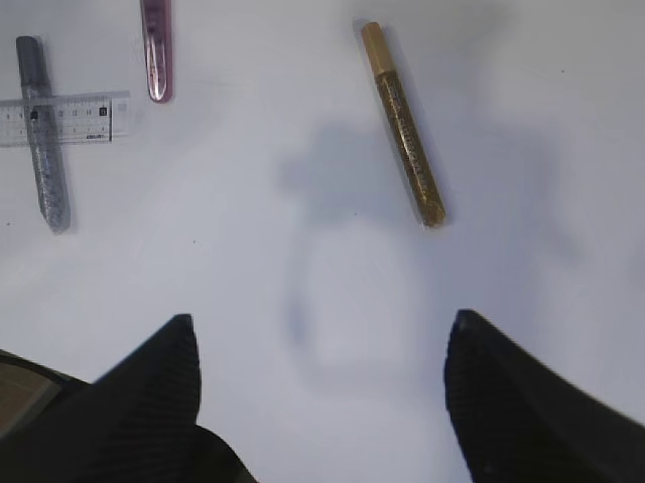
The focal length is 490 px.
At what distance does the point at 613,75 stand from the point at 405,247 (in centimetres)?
15.9

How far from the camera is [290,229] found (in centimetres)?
31.2

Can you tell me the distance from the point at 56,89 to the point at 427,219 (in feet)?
0.84

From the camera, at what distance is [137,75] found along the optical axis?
0.33 metres

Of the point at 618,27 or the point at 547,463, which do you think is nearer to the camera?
the point at 547,463

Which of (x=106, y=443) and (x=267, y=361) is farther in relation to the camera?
(x=267, y=361)

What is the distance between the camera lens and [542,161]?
29.9 cm

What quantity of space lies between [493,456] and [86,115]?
30.0 cm

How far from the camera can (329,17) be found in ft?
1.03

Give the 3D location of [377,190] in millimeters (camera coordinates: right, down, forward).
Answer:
(33, -20, 308)

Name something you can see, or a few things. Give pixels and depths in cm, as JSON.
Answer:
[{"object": "gold glue pen", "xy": [404, 124], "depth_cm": 29.6}, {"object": "silver pen", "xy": [41, 132], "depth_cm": 31.6}]

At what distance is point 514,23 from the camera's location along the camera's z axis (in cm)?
30.3

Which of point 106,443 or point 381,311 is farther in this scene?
point 381,311

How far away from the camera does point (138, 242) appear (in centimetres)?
32.1

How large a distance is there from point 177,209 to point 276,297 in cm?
8.5

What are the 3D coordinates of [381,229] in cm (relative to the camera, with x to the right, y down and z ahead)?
(3.5, 0.4, 30.7)

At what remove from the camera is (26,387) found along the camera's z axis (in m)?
0.32

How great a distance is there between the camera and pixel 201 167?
31.9 centimetres
